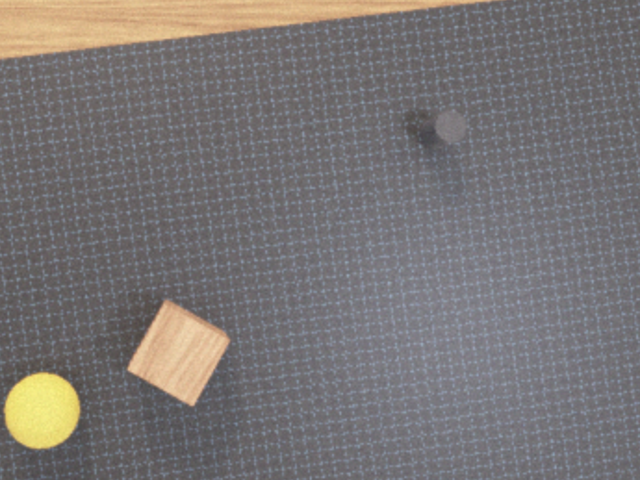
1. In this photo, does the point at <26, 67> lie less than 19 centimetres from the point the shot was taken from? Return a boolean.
False
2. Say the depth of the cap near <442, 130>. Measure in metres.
0.464 metres
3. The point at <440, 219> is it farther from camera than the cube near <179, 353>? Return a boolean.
True
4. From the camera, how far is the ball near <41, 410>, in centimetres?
40.6 centimetres
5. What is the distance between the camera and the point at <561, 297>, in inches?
20.0 inches
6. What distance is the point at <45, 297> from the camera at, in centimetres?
44.7 centimetres
